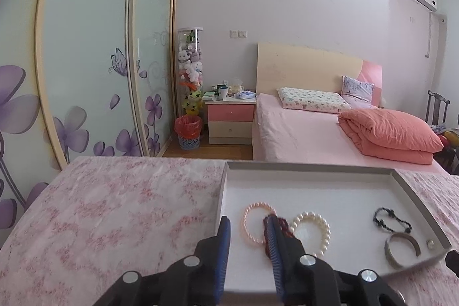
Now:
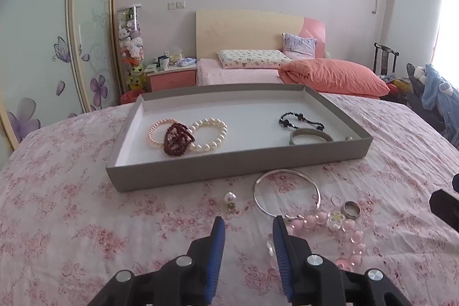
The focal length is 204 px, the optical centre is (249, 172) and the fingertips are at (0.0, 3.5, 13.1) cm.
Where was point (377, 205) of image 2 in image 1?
out of view
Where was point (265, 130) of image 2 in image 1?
[362, 231]
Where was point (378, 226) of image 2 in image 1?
out of view
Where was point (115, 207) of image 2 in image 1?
out of view
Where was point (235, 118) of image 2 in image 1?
[332, 210]
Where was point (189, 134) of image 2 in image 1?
[293, 235]
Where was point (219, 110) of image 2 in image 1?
[312, 195]
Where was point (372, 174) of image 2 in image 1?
[442, 279]
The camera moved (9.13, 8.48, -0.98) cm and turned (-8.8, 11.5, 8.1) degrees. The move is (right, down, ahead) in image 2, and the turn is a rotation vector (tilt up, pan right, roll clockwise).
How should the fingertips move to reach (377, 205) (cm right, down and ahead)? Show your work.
In image 1: out of view, so can't triangulate
Estimated depth ≈ 19.8 cm
Right of the camera ≈ 14.7 cm
Down from the camera ≈ 3.7 cm
Offset = (right, down, depth) - fingertips = (14.7, 3.7, 19.8) - (0.0, 3.5, 13.1) = (14.7, 0.2, 6.7) cm
Between the fingers? no
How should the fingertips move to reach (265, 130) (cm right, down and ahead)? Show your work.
In image 1: (362, 231)
Lens distortion: too large to triangulate
Estimated depth ≈ 29.4 cm
Right of the camera ≈ 2.4 cm
Down from the camera ≈ -6.2 cm
Offset = (right, down, depth) - fingertips = (2.4, -6.2, 29.4) - (0.0, 3.5, 13.1) = (2.4, -9.7, 16.3) cm
Between the fingers? no
